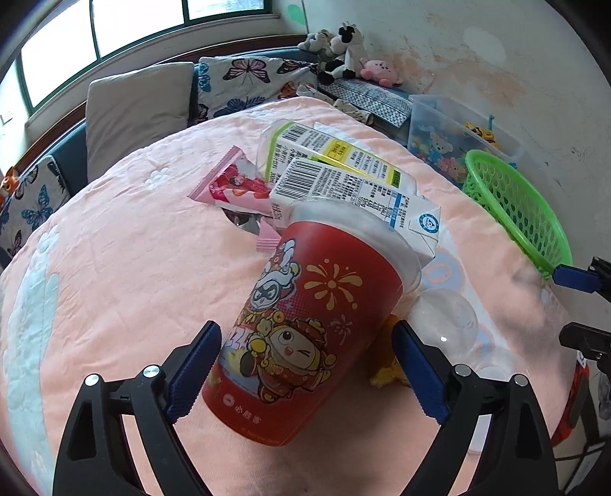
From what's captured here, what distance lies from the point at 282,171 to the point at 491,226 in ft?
0.799

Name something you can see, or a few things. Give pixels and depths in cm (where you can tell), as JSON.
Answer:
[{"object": "pink wrapper", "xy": [233, 187], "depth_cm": 20.4}, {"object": "pink blanket", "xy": [115, 267], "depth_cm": 18.5}, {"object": "clear toy bin", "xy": [451, 137]}, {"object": "red paper cup", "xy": [306, 328], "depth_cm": 9.3}]

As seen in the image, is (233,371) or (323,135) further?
(323,135)

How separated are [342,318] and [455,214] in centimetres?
21.4

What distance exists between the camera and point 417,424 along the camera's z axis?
118 mm

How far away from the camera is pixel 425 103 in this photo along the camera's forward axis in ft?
2.271

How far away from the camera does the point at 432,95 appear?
2.260 feet

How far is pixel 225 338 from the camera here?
0.154 m

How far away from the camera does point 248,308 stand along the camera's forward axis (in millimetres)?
108

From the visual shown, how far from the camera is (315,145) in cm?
16.7

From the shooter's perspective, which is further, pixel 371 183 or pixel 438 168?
pixel 438 168

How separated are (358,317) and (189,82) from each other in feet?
3.683

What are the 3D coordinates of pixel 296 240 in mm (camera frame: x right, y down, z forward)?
(-4, -9, 111)

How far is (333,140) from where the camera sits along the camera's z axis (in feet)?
0.584

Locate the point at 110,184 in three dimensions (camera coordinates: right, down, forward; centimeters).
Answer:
(-31.2, -12.2, 26.8)

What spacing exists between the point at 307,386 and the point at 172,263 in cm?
16.4

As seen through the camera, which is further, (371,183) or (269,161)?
(269,161)

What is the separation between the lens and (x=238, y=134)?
0.314 metres
